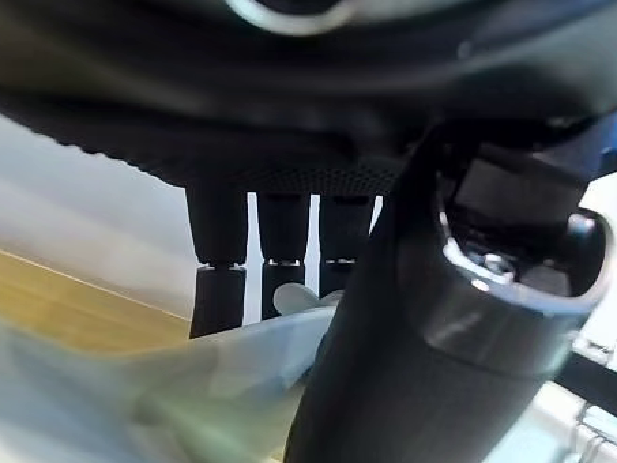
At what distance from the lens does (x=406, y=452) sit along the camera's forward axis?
0.064 m

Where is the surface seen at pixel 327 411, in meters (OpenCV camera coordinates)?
(0.003, 0.031, 0.068)

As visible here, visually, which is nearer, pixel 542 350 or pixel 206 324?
pixel 542 350

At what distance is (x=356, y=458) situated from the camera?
2.66 inches

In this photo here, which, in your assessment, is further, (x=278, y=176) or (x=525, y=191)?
(x=278, y=176)

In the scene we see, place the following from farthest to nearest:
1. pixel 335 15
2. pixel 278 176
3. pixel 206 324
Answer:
pixel 206 324 → pixel 278 176 → pixel 335 15

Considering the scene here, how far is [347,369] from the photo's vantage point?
0.063 m

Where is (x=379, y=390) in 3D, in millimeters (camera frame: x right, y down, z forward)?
(11, 24, 60)

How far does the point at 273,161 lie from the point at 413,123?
2.4 centimetres

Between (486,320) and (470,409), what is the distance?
0.053ft

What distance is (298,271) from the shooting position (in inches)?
6.28

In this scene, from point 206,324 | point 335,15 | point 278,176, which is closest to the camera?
point 335,15

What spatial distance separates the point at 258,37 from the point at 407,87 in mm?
18

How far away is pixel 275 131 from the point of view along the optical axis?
0.060 metres

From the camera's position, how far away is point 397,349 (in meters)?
0.056

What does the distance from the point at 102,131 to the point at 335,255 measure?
0.098 metres

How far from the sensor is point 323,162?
0.232 feet

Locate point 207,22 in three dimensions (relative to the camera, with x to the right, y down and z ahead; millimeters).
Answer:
(-11, -22, 48)

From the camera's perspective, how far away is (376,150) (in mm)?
65

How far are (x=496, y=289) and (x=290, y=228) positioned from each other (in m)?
0.110

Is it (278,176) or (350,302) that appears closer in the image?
(350,302)

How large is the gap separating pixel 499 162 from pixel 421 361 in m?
0.029

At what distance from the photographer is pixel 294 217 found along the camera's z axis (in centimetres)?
15.3
